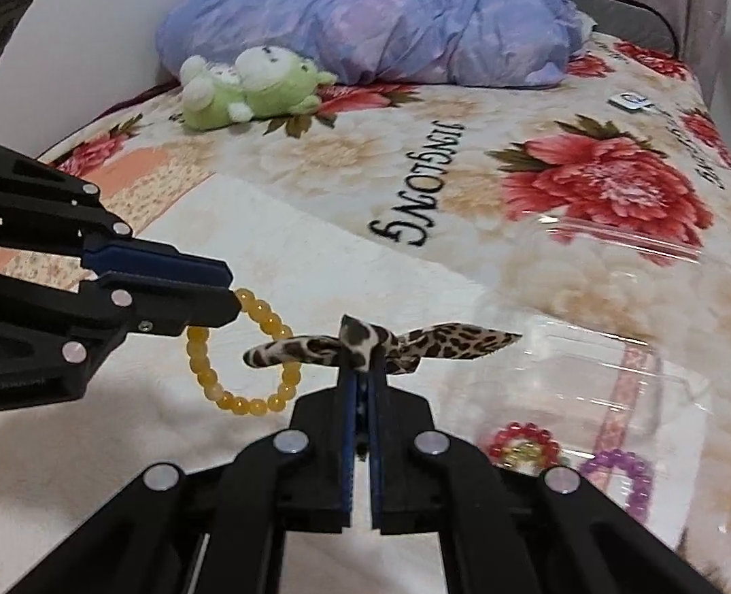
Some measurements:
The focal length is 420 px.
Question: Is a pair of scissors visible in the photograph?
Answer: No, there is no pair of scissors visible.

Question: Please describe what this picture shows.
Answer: Black gripper jaws hold a leopard-print strip of material above a floral bed covering, while another black gripper at the left is beside a yellow beaded bracelet, with a clear plastic box, more bracelets, plush material and a bundled duvet also in view.

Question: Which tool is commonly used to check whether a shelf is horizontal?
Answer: A spirit level

Question: whats closer to the camera point (640, 200) or the purple duvet at (378, 2)
Answer: point (640, 200)

Question: How far back from the lens is point (226, 294)? In mm, please.
Answer: 148 mm

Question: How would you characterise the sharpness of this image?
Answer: Slightly soft and grainy

Question: depth check: the point at (256, 87) vs point (504, 504), which is farther
Answer: the point at (256, 87)

